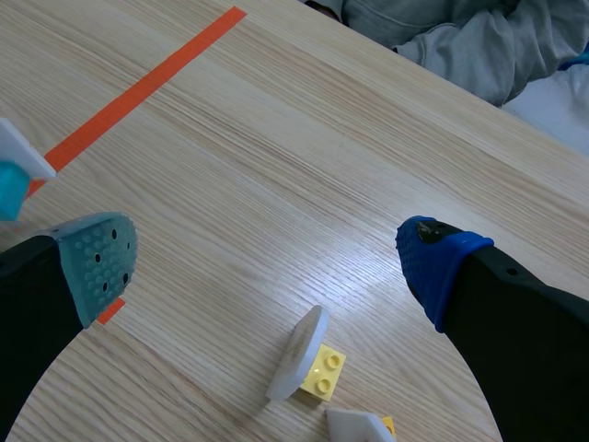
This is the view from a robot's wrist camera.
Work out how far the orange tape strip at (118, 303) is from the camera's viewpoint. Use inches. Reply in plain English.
From the lens, the orange tape strip at (118, 303) is about 10.1 inches away.

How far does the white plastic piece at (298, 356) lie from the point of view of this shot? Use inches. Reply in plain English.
The range from the camera to the white plastic piece at (298, 356) is 7.4 inches.

